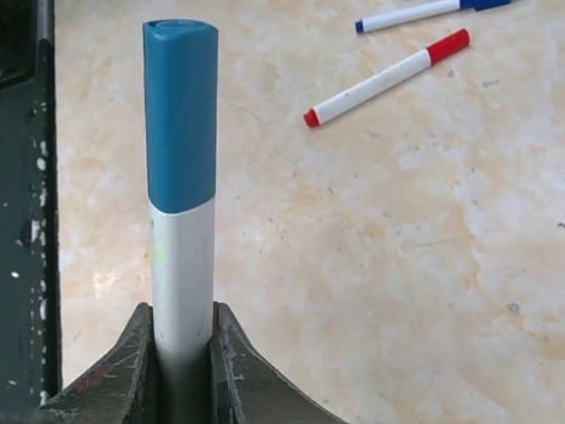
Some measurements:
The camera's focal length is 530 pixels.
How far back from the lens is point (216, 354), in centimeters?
10.3 cm
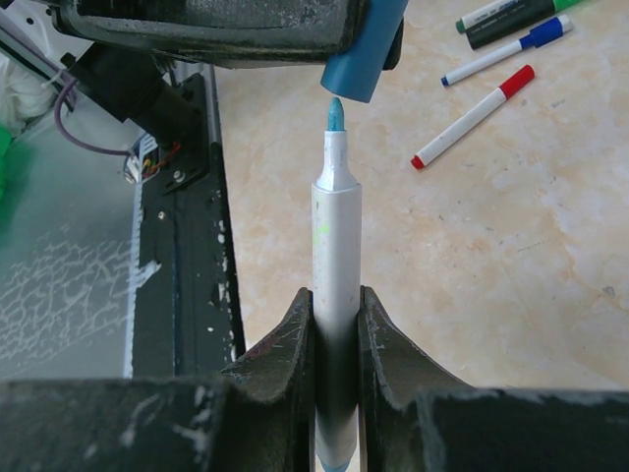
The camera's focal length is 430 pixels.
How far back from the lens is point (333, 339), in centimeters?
10.3 cm
